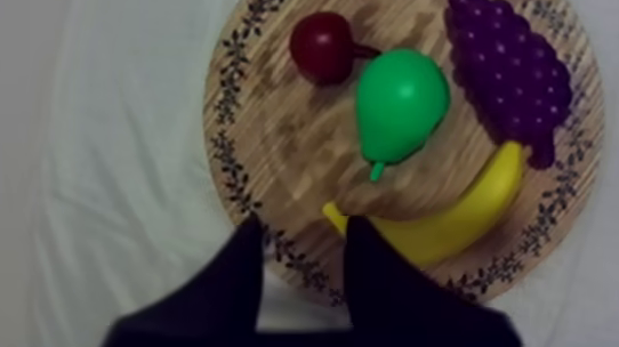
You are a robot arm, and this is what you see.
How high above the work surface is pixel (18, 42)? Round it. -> It's 0.06 m up.
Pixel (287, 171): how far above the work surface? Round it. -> Its height is 0.00 m.
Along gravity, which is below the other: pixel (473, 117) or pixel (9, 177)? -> Pixel (473, 117) is lower.
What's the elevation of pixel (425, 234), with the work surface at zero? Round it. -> Its height is 0.04 m.
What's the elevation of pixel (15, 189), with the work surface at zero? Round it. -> It's 0.03 m up.
